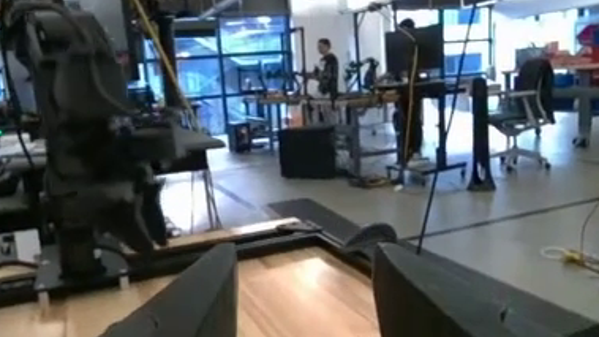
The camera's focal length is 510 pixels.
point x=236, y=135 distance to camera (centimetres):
575
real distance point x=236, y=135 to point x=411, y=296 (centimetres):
572
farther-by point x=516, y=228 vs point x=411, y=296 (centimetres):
347
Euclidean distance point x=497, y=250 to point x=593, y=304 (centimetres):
79
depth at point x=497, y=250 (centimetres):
319
